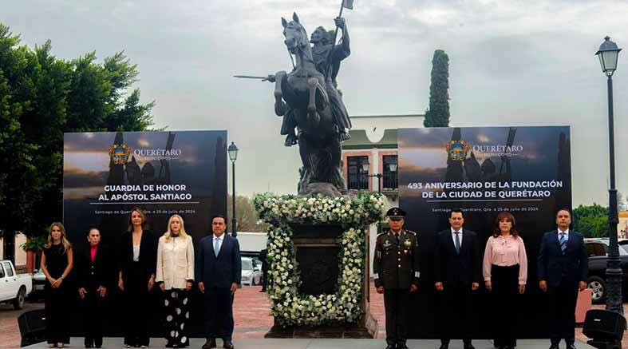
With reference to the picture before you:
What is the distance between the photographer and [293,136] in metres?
12.9

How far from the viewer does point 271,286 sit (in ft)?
38.4

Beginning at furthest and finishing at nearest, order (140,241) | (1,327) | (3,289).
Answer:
(3,289), (1,327), (140,241)

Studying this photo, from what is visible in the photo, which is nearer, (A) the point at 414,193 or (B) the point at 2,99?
(A) the point at 414,193

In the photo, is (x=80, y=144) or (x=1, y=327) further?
(x=1, y=327)

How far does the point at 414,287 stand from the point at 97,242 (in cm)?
438

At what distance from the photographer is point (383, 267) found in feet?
33.3

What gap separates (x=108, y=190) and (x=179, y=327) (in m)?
2.40

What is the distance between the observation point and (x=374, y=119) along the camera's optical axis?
48.1 meters

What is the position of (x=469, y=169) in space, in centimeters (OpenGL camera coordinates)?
(217, 7, -1133)

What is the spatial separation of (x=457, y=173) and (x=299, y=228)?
240 centimetres

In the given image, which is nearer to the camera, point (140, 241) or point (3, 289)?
point (140, 241)

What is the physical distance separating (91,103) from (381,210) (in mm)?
13588

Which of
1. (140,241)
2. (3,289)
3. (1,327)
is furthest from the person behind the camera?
(3,289)

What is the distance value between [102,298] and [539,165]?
630 centimetres

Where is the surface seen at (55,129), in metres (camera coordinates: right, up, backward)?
(-6.89, 1.19, -21.59)

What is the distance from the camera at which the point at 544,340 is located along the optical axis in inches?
441

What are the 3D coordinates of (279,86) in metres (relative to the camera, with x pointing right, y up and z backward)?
(-0.50, 1.29, -11.90)

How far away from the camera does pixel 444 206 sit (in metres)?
11.3

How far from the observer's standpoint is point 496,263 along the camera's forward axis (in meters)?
10.3

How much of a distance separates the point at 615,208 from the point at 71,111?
47.7 ft

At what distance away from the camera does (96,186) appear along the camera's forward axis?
11.9 m

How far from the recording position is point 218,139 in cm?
1169
